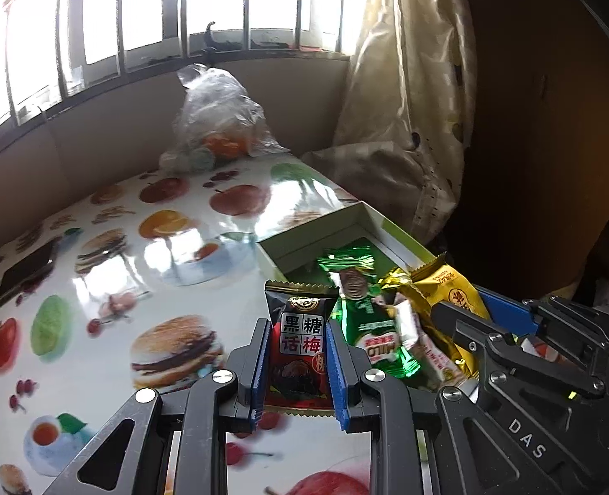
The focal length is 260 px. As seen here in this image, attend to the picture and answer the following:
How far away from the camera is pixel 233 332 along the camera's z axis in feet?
0.707

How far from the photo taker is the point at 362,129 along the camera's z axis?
0.659 meters

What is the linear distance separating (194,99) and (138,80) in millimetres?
180

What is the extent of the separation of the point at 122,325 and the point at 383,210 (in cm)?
58.2

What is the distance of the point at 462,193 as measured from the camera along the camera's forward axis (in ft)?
2.323

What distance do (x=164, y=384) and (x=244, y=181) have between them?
33.0 cm

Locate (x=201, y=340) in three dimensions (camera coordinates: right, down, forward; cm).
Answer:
(-9.2, 8.3, 20.6)

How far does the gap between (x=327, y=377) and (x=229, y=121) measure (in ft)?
1.372

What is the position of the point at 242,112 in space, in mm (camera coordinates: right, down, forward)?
(-102, -229, 385)

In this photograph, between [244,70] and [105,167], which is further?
[244,70]

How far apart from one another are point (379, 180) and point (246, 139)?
340 millimetres

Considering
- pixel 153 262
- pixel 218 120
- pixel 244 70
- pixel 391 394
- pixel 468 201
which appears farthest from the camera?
pixel 468 201

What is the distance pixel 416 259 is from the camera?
0.267 meters

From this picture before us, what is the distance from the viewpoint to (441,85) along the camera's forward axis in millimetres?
461

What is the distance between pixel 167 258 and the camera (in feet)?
0.907

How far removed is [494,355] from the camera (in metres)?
0.080

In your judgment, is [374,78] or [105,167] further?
[374,78]

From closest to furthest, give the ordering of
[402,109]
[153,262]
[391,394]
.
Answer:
[391,394], [153,262], [402,109]

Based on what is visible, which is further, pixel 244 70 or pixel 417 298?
pixel 244 70

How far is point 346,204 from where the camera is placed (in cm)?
36.4

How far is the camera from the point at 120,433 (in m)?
0.044

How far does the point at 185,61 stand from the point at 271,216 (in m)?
0.417

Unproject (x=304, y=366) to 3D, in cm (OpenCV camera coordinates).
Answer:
(0.0, 5.2, 10.4)
